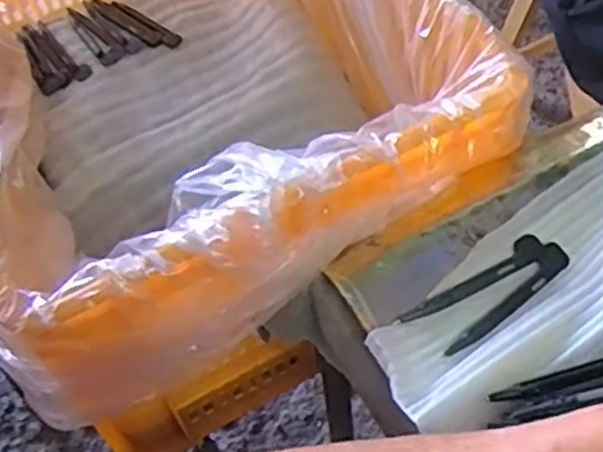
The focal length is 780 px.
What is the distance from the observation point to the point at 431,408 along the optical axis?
1.247ft

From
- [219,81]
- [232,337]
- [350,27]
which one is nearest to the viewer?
[232,337]

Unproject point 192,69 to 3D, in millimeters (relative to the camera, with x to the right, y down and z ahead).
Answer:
(-102, -146, 734)

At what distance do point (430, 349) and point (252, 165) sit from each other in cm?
14.6

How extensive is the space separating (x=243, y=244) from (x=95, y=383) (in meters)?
0.127

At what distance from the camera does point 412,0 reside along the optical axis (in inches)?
21.41

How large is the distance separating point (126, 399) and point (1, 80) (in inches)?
11.47

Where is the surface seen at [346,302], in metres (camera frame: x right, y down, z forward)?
(0.025, 0.042, 0.434)

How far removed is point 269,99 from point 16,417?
0.527 m

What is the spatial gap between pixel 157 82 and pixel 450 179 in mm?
343

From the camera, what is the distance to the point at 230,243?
1.392ft

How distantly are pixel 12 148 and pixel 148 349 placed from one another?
16.0 cm

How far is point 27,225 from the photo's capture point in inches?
18.90

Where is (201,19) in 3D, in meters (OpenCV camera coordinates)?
(-0.099, -0.204, 0.773)

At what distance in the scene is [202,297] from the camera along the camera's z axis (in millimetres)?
458

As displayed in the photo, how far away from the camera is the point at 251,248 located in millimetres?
424

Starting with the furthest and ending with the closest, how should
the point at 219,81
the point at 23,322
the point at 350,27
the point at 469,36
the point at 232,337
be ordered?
1. the point at 219,81
2. the point at 350,27
3. the point at 469,36
4. the point at 232,337
5. the point at 23,322

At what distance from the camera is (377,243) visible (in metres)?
0.466

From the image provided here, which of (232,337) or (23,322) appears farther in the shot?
(232,337)

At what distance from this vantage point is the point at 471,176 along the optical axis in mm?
497

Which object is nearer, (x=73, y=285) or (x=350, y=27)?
(x=73, y=285)

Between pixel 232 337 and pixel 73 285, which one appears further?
pixel 232 337

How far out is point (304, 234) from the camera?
449mm
